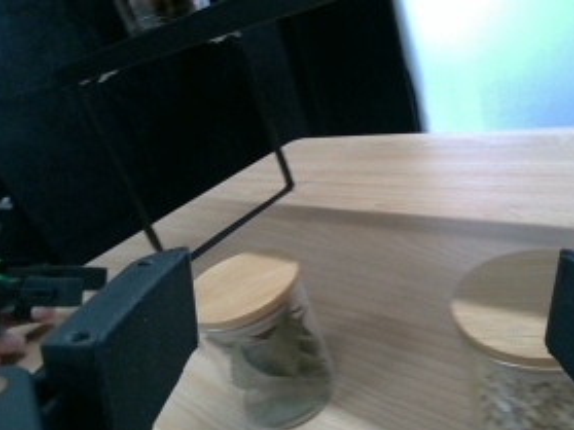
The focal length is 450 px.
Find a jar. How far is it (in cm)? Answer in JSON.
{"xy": [258, 326], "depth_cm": 22.2}
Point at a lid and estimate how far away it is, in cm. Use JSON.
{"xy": [500, 303], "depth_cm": 17.7}
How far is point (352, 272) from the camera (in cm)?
38.1
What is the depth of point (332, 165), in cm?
62.2
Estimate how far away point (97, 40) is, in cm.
120.6
